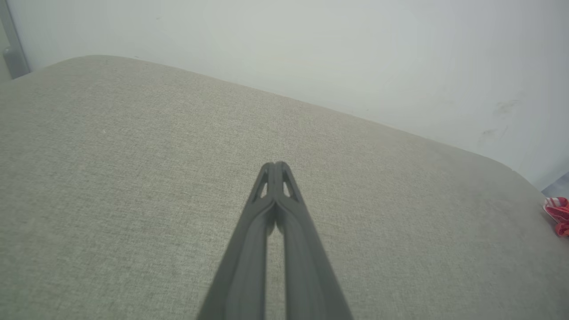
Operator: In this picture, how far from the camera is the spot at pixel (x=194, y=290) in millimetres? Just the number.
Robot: 153
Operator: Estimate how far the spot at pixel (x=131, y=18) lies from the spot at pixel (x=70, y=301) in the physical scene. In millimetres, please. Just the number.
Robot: 641
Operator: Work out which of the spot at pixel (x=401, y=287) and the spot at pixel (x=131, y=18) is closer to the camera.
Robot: spot at pixel (x=401, y=287)
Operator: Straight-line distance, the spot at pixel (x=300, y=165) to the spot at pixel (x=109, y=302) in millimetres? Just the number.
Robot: 216
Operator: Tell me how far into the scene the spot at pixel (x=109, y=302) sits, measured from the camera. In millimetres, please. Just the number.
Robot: 134
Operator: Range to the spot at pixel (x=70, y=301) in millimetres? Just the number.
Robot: 129
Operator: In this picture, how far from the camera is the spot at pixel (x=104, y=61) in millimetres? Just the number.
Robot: 395
